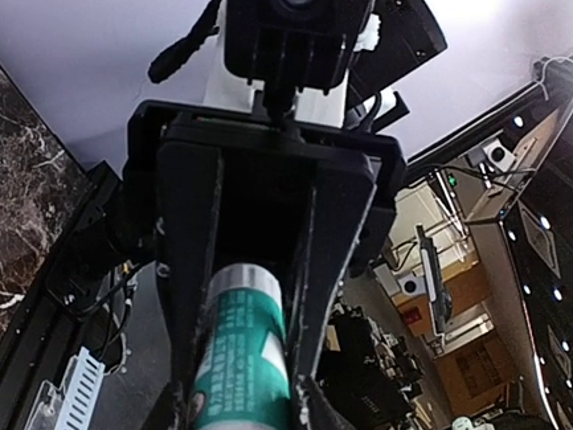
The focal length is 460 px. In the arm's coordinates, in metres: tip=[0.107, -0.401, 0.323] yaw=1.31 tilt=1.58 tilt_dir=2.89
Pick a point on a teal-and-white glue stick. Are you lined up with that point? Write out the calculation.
Teal-and-white glue stick: pixel (242, 393)
Where the gripper would land, going straight down: (240, 398)
Offset right in the picture ≈ -0.006 m
Offset up in the picture ≈ -0.005 m
Picture right, in the arm's axes = (cos(yaw), sin(yaw)) = (cos(1.31), sin(1.31)) = (0.258, 0.966)
Picture up, in the arm's axes = (-sin(yaw), cos(yaw)) = (-0.966, 0.258)
Move = offset right · picture right + offset up · picture up = -0.006 · (0.258, 0.966) + (-0.005) · (-0.966, 0.258) = (0.003, -0.007) m
Goal = tip + move = (0.107, -0.401) + (0.003, -0.007) = (0.110, -0.408) m
Distance to move = √(0.003² + (-0.007)²) = 0.008 m
Lined up (within 0.02 m)? 0.008 < 0.02, so yes
